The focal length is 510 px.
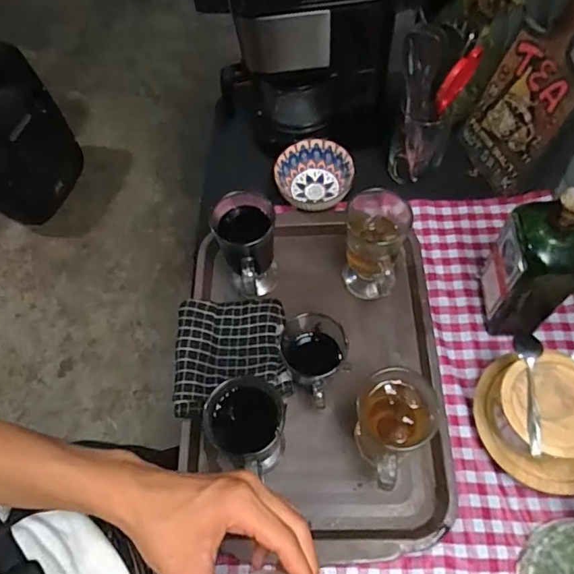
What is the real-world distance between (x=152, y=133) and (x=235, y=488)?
1.546 meters

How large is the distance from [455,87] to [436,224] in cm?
19.0

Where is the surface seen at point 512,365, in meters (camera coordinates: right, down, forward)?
(0.226, 0.079, 0.505)

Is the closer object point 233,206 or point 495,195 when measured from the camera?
point 233,206

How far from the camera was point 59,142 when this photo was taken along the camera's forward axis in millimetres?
1370

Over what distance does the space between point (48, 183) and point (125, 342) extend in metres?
0.515

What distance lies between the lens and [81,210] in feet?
5.012

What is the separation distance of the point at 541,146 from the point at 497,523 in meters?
0.449

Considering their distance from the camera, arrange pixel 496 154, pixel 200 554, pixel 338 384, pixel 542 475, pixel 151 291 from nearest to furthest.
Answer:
pixel 200 554
pixel 542 475
pixel 338 384
pixel 496 154
pixel 151 291

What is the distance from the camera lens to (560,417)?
482 mm

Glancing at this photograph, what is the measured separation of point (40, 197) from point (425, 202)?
121.8 centimetres

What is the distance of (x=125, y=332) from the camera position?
1404 mm

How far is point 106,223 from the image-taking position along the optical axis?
59.25 inches

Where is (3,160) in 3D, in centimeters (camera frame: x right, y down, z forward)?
(-76.4, -34.1, 136.1)

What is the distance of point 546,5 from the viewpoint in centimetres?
67.0

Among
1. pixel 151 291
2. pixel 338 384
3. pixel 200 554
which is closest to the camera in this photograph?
pixel 200 554

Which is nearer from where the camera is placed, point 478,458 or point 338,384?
point 478,458

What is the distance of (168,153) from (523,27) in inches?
46.82

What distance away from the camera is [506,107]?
2.187ft

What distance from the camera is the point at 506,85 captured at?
65.8 cm

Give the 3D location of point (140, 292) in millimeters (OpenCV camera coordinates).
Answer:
(-421, 15, 1455)

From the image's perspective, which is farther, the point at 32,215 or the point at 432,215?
the point at 32,215

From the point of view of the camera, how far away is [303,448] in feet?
1.906
